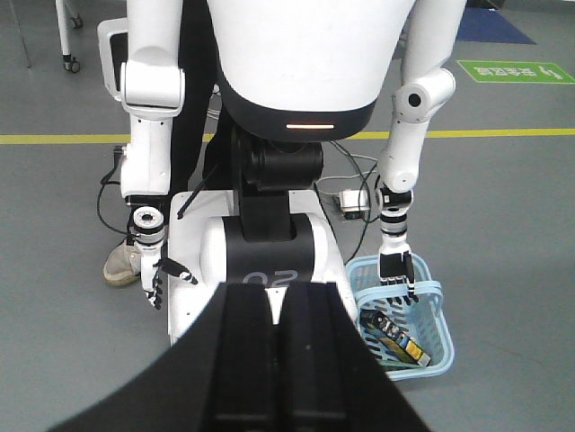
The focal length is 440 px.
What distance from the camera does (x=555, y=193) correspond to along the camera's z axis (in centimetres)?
193.2

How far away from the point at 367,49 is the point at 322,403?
0.605 metres

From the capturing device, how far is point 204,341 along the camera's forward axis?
93 mm

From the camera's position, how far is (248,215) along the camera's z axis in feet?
3.312

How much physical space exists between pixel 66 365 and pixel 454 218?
4.645 ft

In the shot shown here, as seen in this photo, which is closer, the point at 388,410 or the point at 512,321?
the point at 388,410

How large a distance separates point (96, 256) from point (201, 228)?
1.510 ft

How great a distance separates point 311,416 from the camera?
0.077 m

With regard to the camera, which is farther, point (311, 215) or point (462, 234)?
point (462, 234)

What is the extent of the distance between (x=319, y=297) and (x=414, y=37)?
72.4 centimetres

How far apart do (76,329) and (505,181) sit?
5.784ft

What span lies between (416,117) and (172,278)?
0.635m

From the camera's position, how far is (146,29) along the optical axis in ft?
2.112

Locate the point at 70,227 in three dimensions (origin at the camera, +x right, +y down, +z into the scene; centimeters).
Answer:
(-66.3, 10.5, 145.6)

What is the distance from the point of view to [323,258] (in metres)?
1.021

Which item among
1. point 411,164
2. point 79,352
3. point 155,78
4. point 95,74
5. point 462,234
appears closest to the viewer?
point 155,78

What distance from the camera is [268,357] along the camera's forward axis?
0.300 feet

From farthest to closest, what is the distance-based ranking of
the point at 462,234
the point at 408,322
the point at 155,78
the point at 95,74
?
the point at 95,74
the point at 462,234
the point at 408,322
the point at 155,78

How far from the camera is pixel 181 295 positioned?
3.259 feet

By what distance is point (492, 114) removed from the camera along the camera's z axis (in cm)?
236.9

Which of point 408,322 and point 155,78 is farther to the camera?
point 408,322

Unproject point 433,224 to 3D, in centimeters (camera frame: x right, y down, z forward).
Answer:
(61.0, 11.3, 170.6)

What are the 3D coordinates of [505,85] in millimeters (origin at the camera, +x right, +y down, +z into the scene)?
(1359, -641, 2632)
